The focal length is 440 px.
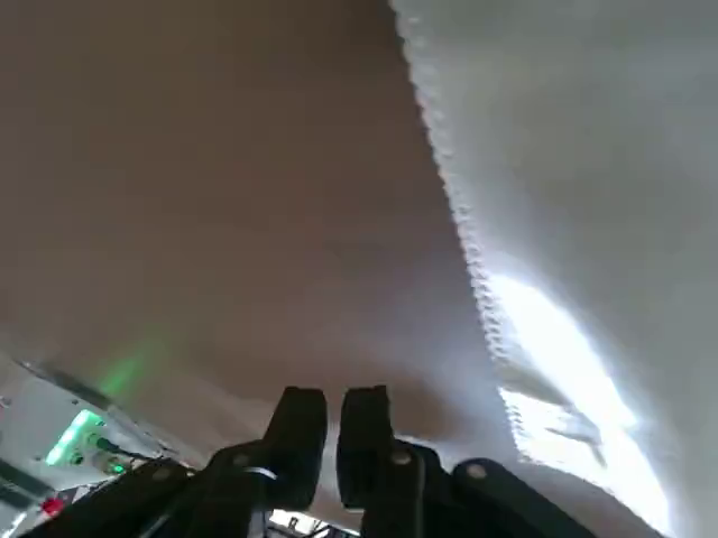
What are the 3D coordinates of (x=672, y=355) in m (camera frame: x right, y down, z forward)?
(0.111, 0.029, 0.154)

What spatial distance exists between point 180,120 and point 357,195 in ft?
0.243

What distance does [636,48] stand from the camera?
0.315ft

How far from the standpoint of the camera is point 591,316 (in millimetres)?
155

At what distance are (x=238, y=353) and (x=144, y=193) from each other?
132 mm

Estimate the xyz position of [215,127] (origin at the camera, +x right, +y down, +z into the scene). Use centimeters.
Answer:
(-5.4, -5.4, 15.9)

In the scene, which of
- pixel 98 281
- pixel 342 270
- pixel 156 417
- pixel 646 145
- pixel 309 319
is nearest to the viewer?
pixel 646 145

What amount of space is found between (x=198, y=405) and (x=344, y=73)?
385 mm

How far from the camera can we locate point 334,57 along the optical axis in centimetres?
12.4

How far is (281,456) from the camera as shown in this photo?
0.107 metres

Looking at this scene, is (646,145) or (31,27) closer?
(646,145)

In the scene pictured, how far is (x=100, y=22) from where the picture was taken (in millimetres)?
146

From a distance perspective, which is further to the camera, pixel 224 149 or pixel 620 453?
pixel 620 453

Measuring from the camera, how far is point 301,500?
0.365 feet

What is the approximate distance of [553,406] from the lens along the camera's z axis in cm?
20.2

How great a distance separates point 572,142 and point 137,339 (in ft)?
1.156

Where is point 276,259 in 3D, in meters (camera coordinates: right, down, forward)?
(-0.040, -0.007, 0.204)

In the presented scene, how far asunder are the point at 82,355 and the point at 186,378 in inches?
6.55

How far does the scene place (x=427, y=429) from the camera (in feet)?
0.884

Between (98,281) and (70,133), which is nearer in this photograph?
(70,133)

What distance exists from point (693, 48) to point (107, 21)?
0.169 meters

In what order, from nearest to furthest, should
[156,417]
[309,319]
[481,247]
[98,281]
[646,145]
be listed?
1. [646,145]
2. [481,247]
3. [309,319]
4. [98,281]
5. [156,417]

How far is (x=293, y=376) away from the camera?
11.36 inches
